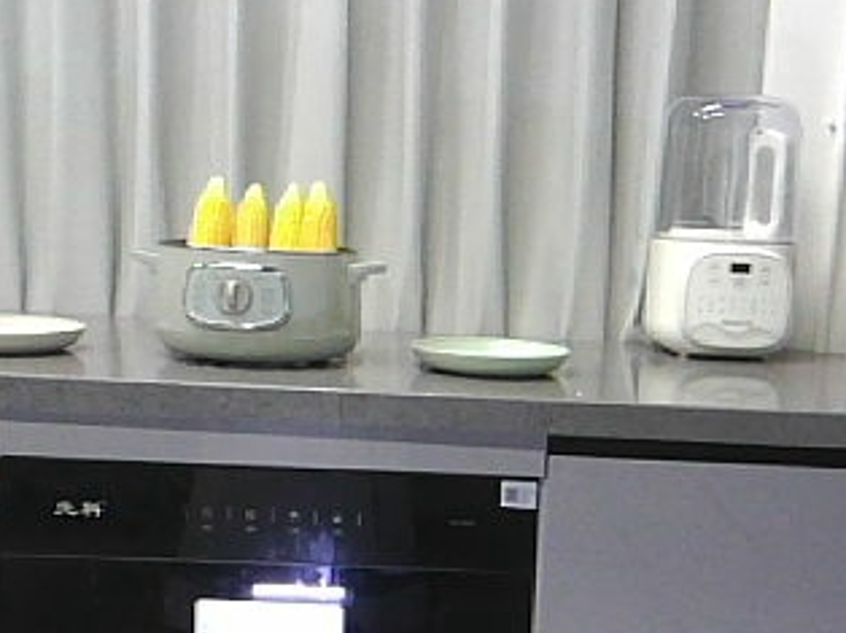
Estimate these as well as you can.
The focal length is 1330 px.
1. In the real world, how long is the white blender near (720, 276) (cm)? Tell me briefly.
The span of the white blender near (720, 276) along its longest direction is 35.9 cm.
